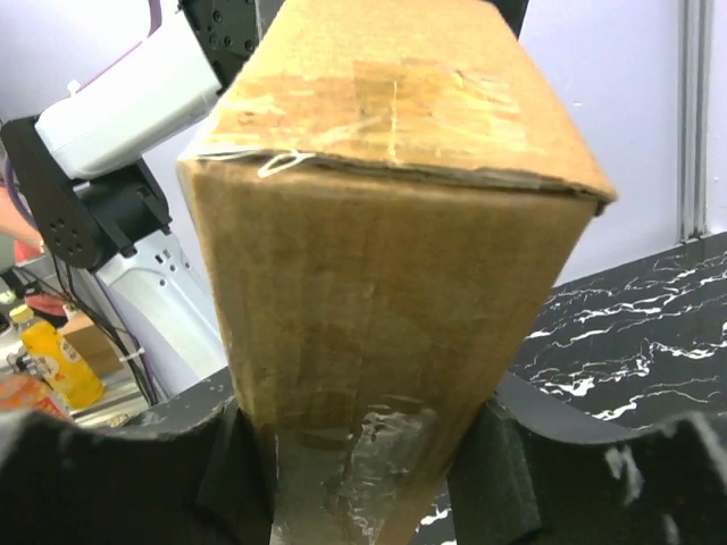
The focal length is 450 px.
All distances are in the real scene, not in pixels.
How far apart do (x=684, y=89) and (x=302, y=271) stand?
0.900 m

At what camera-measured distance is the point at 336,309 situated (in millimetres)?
72

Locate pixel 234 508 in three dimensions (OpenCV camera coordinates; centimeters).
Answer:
(-2.7, 4.7, 9.1)

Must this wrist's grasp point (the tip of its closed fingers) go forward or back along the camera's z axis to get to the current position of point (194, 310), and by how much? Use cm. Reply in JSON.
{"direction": "forward", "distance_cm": 27.0}

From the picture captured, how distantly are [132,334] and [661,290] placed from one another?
2.765ft

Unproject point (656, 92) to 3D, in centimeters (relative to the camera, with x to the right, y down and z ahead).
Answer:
(47.6, -30.6, 72.8)

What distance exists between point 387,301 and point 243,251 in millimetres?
23

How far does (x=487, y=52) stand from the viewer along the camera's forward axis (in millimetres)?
85

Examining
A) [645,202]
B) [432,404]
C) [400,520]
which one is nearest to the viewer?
[432,404]

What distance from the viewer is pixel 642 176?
2.566 ft

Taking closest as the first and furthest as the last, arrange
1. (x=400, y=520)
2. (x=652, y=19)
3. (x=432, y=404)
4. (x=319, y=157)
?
(x=319, y=157) → (x=432, y=404) → (x=400, y=520) → (x=652, y=19)

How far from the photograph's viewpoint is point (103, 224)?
36.7cm

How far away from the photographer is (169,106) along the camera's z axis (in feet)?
1.028

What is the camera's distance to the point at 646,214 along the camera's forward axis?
812mm

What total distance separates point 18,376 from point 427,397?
2.603 feet

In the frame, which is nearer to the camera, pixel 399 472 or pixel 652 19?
pixel 399 472

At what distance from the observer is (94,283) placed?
2.195ft

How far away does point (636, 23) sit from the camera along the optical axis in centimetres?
68.1

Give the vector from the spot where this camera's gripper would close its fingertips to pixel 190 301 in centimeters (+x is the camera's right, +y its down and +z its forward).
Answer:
(-16.5, 0.3, 26.8)

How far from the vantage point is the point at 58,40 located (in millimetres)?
622

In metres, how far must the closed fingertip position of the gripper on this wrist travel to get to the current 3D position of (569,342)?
0.559

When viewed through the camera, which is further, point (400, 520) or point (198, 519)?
point (400, 520)

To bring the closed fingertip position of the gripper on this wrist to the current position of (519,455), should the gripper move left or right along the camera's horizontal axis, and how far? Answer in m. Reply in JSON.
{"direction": "right", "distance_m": 0.028}

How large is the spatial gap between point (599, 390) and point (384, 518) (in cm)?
7.0

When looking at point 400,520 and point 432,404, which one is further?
point 400,520

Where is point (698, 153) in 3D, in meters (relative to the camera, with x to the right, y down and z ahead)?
(0.567, -0.213, 0.756)

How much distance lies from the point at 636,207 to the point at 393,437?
0.872 metres
